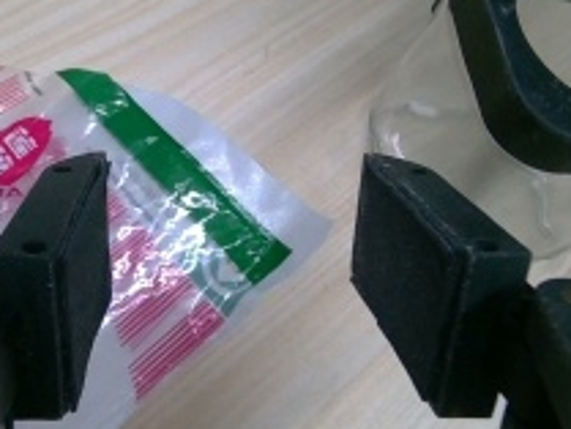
Q: Camera-to-pixel (553, 266) range, in centimetres?
A: Approximately 23.8 cm.
Q: What's the distance to pixel (113, 236) from the camera position, in centimetres?
A: Approximately 14.0 cm.
Q: Can you tell me which is farther away, pixel (359, 159) or pixel (304, 392)?
A: Pixel (359, 159).
Q: Find the distance between pixel (113, 236) and pixel (222, 36). (Unit: centimetres)
A: Approximately 13.2 cm.
